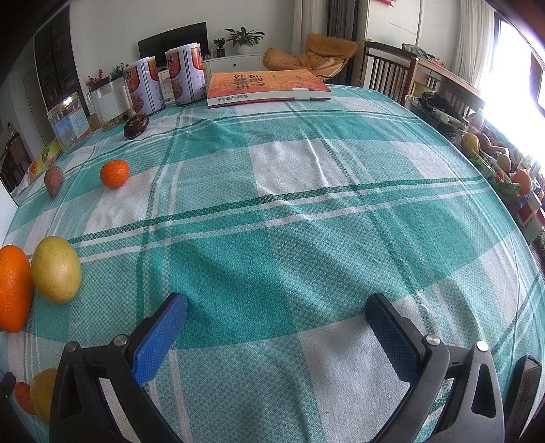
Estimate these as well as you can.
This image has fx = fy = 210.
Weighing the checked tablecloth at (307, 218) against the book at (267, 87) for camera distance, the nearer is the checked tablecloth.
Weighing the surface at (231, 218) against the surface at (203, 333) for camera distance, the nearer is the surface at (203, 333).
Weighing the surface at (281, 233) against the tangerine at (114, 174) for camera distance, the nearer is the surface at (281, 233).
